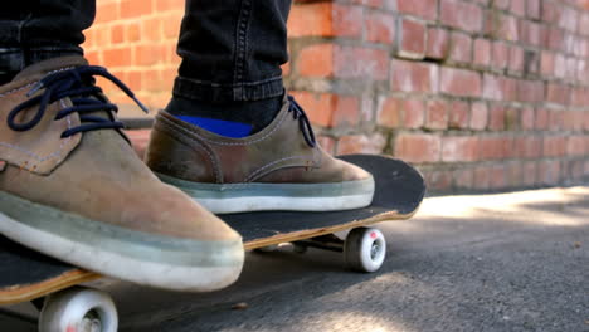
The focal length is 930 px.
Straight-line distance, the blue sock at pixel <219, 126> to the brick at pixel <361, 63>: 0.65 m.
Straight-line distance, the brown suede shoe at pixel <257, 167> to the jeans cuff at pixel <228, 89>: 0.10 m.
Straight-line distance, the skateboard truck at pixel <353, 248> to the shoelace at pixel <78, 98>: 0.42 m.
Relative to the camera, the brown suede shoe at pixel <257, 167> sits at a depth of 1.12 m.
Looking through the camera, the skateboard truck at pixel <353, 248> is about 1.18 m away.
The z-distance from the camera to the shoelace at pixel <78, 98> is 0.94 m.
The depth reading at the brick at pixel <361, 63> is 1.71 m.
